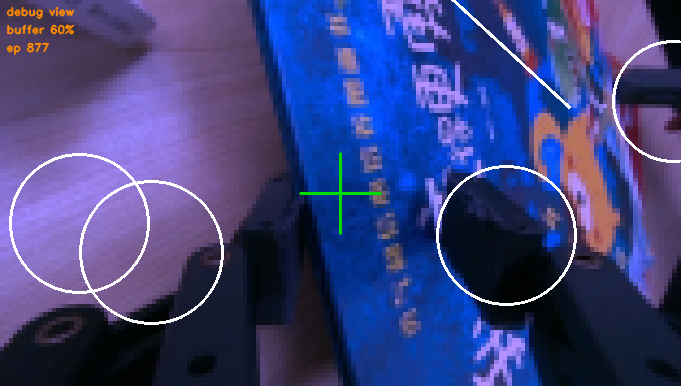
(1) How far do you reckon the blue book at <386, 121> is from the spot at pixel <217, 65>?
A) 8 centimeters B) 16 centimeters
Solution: A)
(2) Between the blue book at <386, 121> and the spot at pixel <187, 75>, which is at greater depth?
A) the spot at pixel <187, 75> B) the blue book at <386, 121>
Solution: A)
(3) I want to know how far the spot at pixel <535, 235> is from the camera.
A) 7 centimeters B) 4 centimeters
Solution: A)
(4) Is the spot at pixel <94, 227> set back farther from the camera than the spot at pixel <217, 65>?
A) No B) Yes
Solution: A)
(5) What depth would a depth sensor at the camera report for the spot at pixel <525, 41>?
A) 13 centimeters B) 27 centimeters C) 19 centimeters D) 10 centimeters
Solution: C)
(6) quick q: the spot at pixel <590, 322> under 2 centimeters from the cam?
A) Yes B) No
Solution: B)
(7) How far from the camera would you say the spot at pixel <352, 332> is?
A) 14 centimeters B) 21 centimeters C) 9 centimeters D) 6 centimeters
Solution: C)
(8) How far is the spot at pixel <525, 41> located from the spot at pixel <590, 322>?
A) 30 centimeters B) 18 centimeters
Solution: B)
